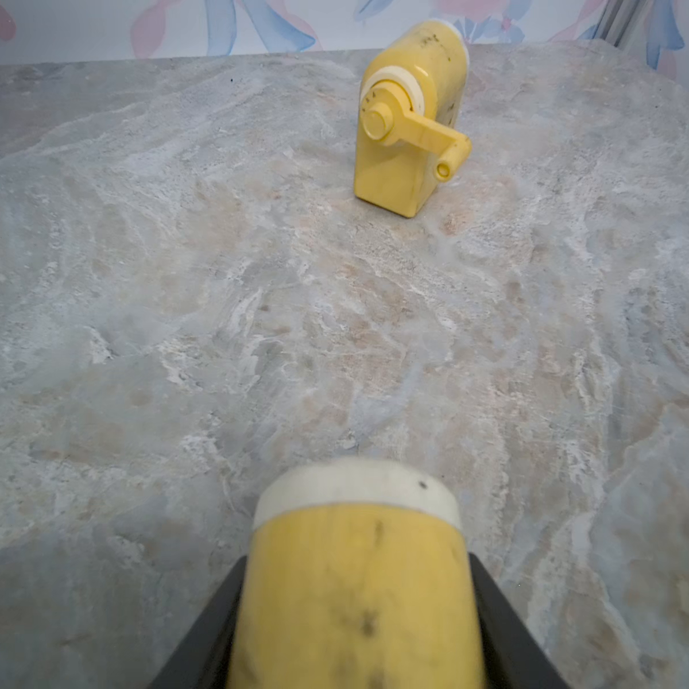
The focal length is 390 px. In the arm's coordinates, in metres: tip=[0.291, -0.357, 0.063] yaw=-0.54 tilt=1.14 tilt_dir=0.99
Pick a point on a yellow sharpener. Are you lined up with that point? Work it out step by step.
Yellow sharpener: at (353, 609)
Where the gripper would land, going straight down: (356, 568)
Gap right in the picture ≈ -0.004 m
Gap up in the picture ≈ -0.013 m
Picture right, in the arm's axes = (cos(yaw), sin(yaw)) = (cos(-0.54), sin(-0.54)) = (0.858, -0.514)
Picture up, in the arm's axes = (-sin(yaw), cos(yaw)) = (0.514, 0.858)
Move = gap right × picture right + gap up × picture up = -0.004 × (0.858, -0.514) + (-0.013) × (0.514, 0.858) = (-0.010, -0.009) m
New position = tip + move = (0.291, -0.357) + (-0.010, -0.009) = (0.281, -0.366) m
Distance to move = √((-0.010)² + (-0.009)²) = 0.013 m
Lined up (within 0.02 m)? 0.013 < 0.02, so yes
